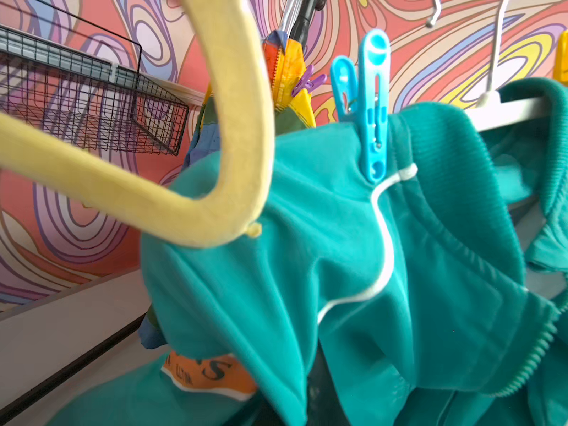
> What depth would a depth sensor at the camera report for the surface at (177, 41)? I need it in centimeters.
It's about 52.9 cm away.
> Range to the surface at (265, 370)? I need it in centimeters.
About 6.4 cm from the camera.
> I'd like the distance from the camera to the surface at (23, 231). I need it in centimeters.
The camera is 47.8 cm from the surface at (23, 231).
